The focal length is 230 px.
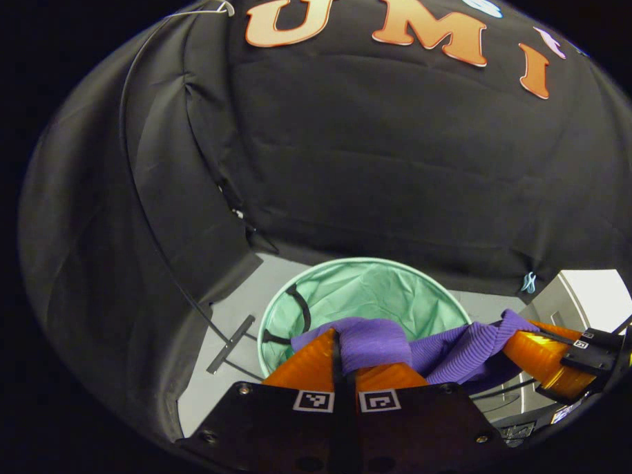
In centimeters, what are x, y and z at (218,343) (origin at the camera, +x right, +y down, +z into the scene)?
(-38.6, 45.0, 69.4)

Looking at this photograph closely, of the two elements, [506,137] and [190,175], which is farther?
[190,175]

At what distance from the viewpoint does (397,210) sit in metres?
0.75

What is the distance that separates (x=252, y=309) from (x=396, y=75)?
1061 millimetres

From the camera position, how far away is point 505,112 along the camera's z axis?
380 millimetres

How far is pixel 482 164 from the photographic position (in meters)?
0.53

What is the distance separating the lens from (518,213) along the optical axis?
528 millimetres

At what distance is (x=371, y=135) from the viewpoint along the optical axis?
0.60 m

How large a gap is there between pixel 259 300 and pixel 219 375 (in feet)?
1.31

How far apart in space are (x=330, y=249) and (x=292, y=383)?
89.5 cm

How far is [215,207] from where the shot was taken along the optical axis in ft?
2.73

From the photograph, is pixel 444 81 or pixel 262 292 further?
pixel 262 292

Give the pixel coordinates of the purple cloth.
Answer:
[450, 352]

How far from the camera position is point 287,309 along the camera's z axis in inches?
14.61

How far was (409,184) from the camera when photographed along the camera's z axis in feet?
2.22

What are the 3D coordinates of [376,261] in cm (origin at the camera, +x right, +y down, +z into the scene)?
(12.3, 5.7, 43.5)

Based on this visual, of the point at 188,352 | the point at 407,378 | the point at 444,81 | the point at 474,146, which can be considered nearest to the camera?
the point at 407,378

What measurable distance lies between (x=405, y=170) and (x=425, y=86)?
1.089 ft
